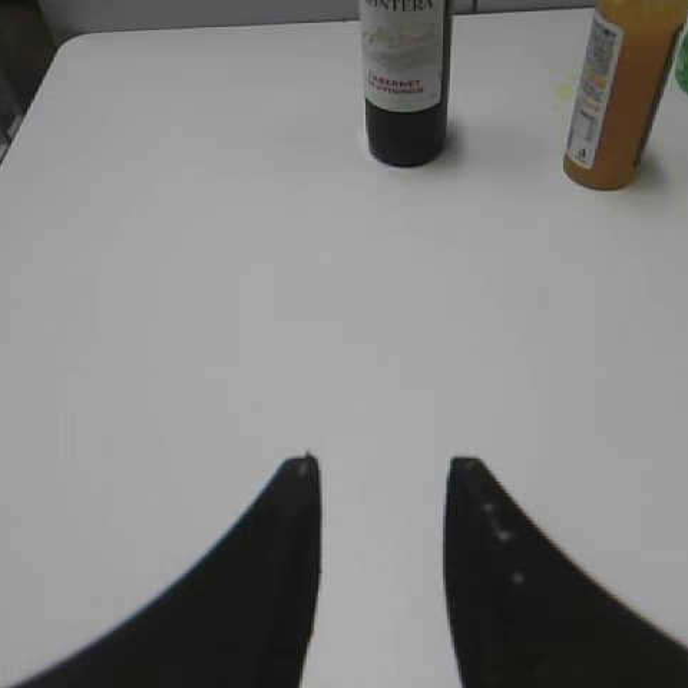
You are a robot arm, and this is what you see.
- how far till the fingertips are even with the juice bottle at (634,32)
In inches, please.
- Approx. 13.4 in
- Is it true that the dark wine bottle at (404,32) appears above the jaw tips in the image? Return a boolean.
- True
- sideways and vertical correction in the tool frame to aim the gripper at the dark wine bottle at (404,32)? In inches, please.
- 0.7 in right, 3.5 in up
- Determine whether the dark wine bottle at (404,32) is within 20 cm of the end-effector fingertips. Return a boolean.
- False
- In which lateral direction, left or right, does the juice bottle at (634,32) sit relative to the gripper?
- Right
